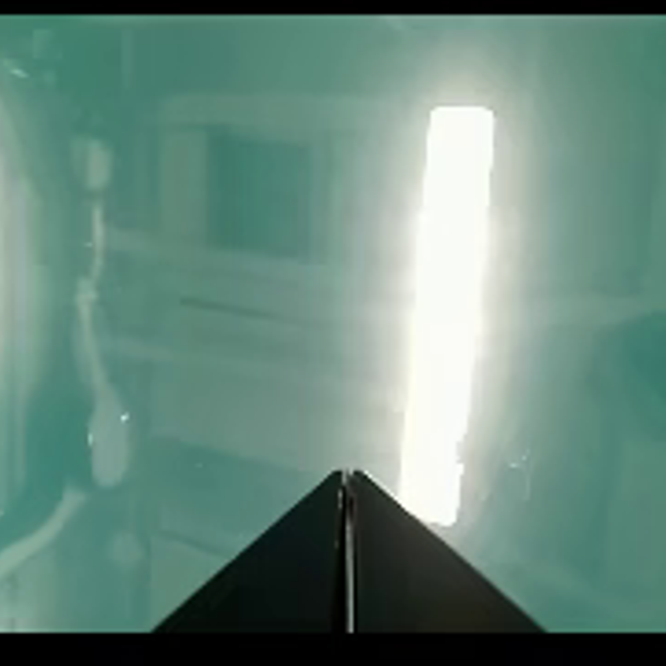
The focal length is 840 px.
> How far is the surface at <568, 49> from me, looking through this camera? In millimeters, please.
~237 millimeters
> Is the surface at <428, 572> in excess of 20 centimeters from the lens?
No
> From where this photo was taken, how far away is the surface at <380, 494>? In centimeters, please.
~15.2 centimeters
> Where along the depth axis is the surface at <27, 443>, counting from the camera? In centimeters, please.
~35.3 centimeters
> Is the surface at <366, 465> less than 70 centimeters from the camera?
Yes
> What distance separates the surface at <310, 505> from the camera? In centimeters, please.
~14.6 centimeters
